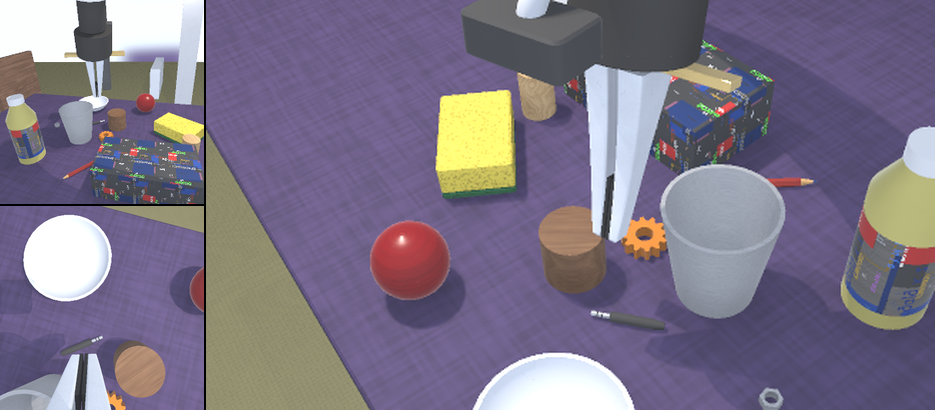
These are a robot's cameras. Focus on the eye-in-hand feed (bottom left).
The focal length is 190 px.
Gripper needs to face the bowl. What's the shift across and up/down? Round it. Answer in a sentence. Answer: For a straight-on approach to the bowl, shift the end effector 3 centimeters to the left and 7 centimeters up.
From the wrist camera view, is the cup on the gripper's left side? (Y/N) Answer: Y
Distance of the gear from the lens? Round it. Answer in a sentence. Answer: The estimated depth of the gear from the camera is 21 centimeters.
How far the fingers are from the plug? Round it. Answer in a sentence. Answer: From the fingertips, the distance to the plug comes to 8 centimeters.
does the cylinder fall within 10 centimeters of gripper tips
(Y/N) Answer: Y
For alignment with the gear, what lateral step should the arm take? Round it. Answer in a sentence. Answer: The TCP must translate sideways to align with the gear, by 3 centimeters to the right.
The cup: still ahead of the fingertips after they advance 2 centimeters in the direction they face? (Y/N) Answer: Y
